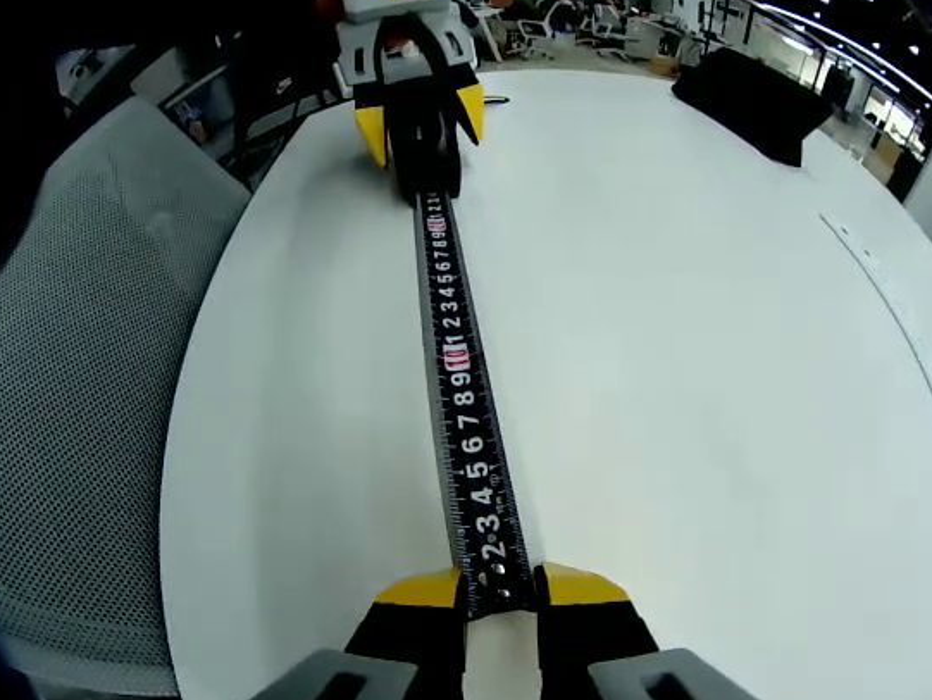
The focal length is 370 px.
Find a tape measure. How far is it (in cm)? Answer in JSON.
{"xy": [479, 500], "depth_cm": 13.0}
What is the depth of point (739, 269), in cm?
18.8
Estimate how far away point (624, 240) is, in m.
0.201
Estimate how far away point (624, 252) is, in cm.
19.6
